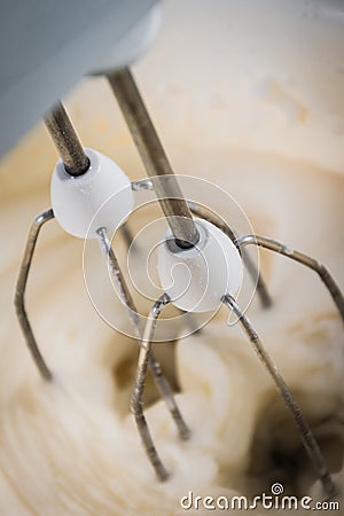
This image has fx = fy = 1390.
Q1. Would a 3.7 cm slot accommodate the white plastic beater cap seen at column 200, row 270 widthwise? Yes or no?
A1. Yes.

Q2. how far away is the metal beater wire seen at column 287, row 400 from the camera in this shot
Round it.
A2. Approximately 31 cm.

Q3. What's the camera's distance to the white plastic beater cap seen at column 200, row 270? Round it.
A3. Roughly 28 cm from the viewpoint.

